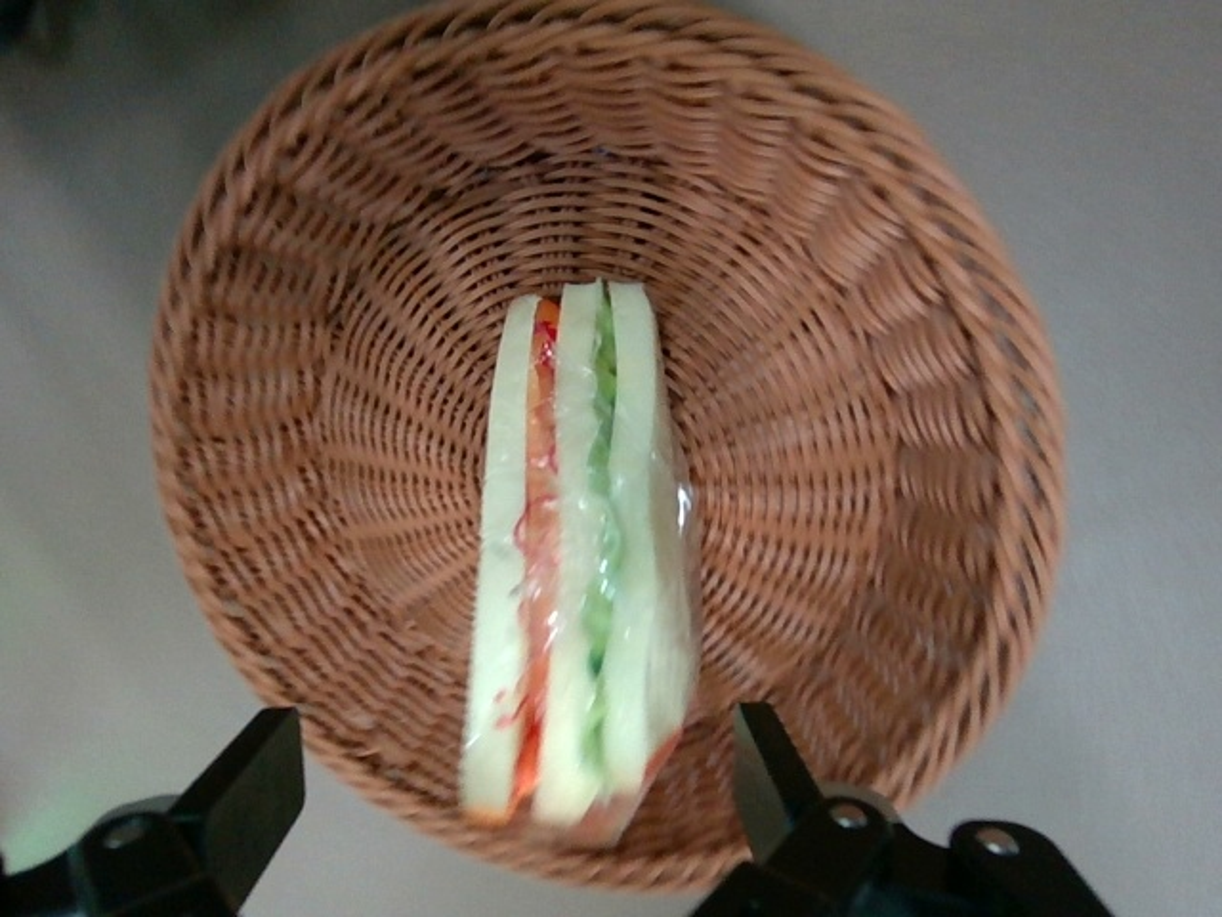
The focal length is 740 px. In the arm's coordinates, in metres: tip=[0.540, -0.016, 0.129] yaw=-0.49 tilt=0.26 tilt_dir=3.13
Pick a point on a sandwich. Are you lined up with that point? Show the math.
Sandwich: pixel (575, 575)
Going straight down, the gripper lands at: (577, 674)
Gap right in the image ~ -0.004 m
Gap up in the image ~ 0.018 m
Image right, in the arm's axes = (cos(yaw), sin(yaw)) = (cos(-0.49), sin(-0.49)) = (0.882, -0.471)
Image up, in the arm's axes = (-sin(yaw), cos(yaw)) = (0.471, 0.882)
Move = gap right * image right + gap up * image up = -0.004 * (0.882, -0.471) + 0.018 * (0.471, 0.882) = (0.005, 0.018) m
Target = tip + move = (0.540, -0.016) + (0.005, 0.018) = (0.545, 0.002) m
Distance to move = sqrt(0.005**2 + 0.018**2) = 0.019 m
Lined up (within 0.02 m)? 0.019 < 0.02, so yes
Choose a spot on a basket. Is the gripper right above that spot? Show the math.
Basket: pixel (860, 383)
Going straight down, the gripper lands at: (577, 674)
Gap right in the image ~ 0.067 m
Gap up in the image ~ 0.054 m
Image right, in the arm's axes = (cos(yaw), sin(yaw)) = (cos(-0.49), sin(-0.49)) = (0.882, -0.471)
Image up, in the arm's axes = (-sin(yaw), cos(yaw)) = (0.471, 0.882)
Move = gap right * image right + gap up * image up = 0.067 * (0.882, -0.471) + 0.054 * (0.471, 0.882) = (0.085, 0.016) m
Target = tip + move = (0.540, -0.016) + (0.085, 0.016) = (0.625, 0.000) m
Distance to move = sqrt(0.085**2 + 0.016**2) = 0.086 m
Lined up (within 0.02 m)? 0.086 >= 0.02, so no
